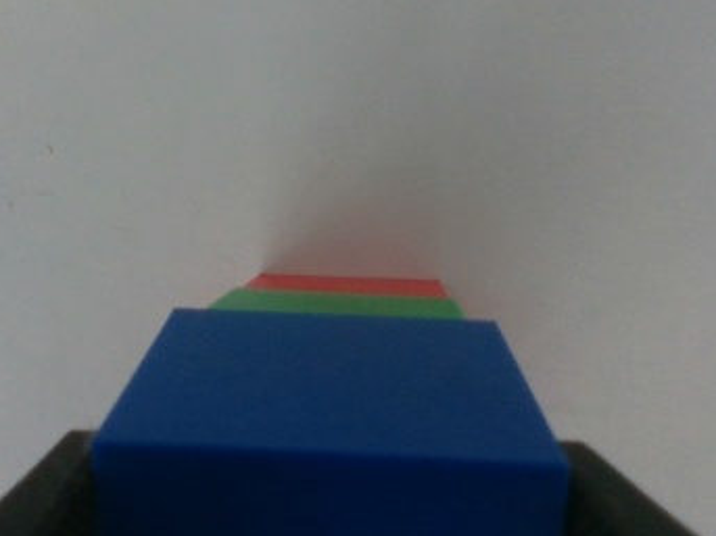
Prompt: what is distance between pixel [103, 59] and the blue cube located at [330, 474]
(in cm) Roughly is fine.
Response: Approximately 18 cm.

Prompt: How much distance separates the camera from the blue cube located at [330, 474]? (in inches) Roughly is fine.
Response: Approximately 4 in.

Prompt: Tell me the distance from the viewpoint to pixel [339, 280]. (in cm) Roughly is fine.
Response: Approximately 26 cm.

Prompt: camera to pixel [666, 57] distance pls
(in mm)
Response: Approximately 258 mm.

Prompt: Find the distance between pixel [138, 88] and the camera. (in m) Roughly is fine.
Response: Approximately 0.25 m.

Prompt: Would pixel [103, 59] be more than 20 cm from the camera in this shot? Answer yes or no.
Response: Yes.

